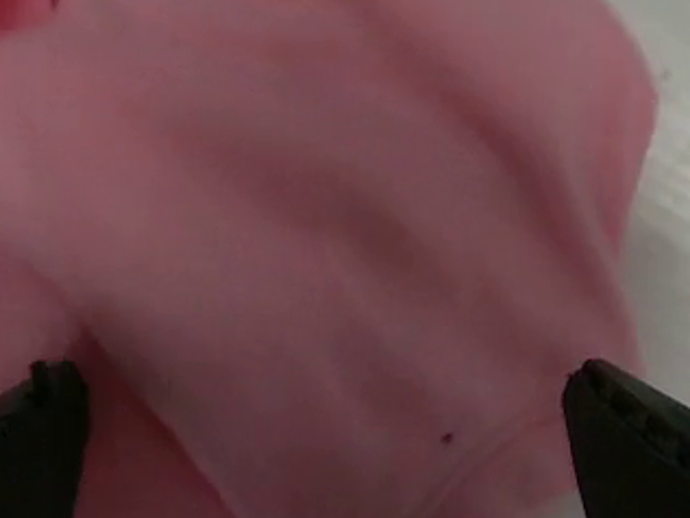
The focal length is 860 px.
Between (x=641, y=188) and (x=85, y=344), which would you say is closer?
(x=85, y=344)

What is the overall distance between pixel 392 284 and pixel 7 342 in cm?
6.5

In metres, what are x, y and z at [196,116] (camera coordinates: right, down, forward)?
(-0.024, -0.024, 0.141)

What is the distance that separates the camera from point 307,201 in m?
0.140

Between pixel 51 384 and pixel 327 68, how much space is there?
0.068 metres

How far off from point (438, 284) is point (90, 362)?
59 mm

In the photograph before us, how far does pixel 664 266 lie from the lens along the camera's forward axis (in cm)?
18.2

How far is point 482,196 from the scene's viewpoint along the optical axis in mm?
147

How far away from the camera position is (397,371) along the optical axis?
14.1cm

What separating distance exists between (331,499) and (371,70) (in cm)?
7.2

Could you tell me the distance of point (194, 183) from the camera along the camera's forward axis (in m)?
0.139

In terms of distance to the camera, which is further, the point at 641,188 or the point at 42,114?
the point at 641,188

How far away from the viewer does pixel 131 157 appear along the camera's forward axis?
0.456 ft

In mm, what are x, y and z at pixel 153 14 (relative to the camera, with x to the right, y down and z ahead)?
(-33, -42, 147)

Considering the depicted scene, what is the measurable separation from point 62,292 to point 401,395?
0.190 feet

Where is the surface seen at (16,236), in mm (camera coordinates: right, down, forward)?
(-54, -4, 139)

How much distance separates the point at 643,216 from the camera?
7.17 inches

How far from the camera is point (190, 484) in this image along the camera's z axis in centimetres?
14.3

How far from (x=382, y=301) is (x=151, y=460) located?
47 mm

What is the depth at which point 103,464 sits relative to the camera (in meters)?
0.144

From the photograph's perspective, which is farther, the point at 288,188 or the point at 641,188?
the point at 641,188
